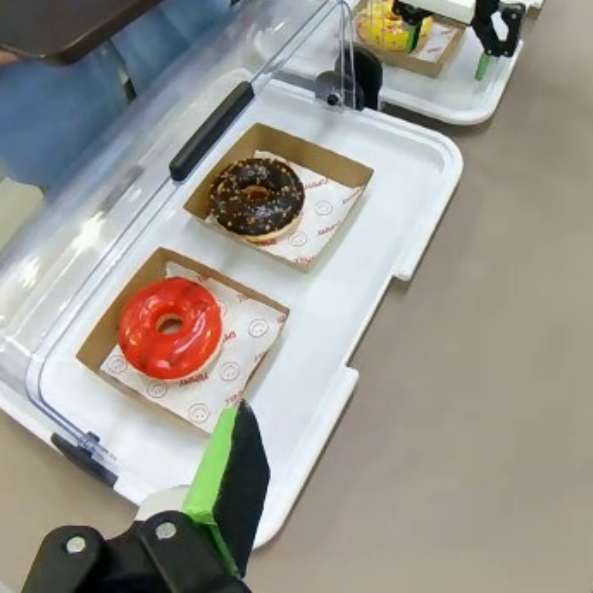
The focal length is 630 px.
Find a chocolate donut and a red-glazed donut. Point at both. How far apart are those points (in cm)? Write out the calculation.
Chocolate donut: at (259, 195), depth ≈ 58.9 cm
Red-glazed donut: at (171, 324), depth ≈ 50.9 cm
Offset across the image ≈ 12.9 cm
Depth offset = 58.9 - 50.9 = 8.0 cm
Total distance = √(offset across the image² + depth offset²) = √(12.9² + 8.0²) = 15.2 cm
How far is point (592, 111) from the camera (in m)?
0.73
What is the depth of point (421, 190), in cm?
63.0
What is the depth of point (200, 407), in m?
0.49
